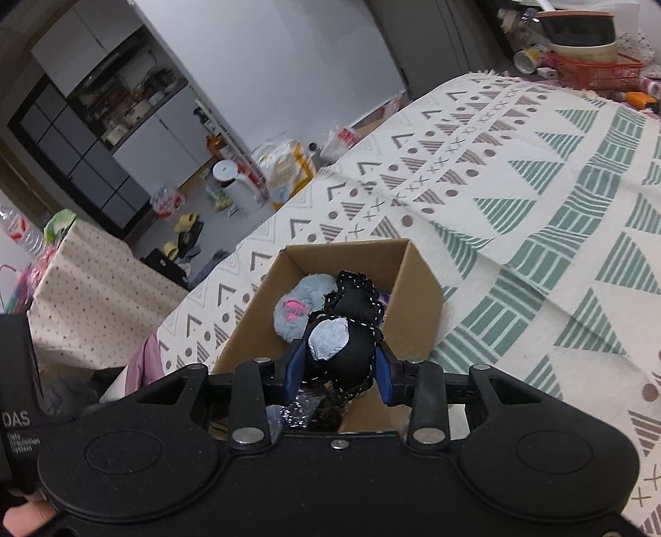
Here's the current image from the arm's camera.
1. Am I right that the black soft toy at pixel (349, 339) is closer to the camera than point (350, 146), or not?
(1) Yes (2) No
1
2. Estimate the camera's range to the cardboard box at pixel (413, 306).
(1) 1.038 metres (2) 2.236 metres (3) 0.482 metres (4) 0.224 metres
4
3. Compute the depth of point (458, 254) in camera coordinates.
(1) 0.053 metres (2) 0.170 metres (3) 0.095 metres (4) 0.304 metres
4
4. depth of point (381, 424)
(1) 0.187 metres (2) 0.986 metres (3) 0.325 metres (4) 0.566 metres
1
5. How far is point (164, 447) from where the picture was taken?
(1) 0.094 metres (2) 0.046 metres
2
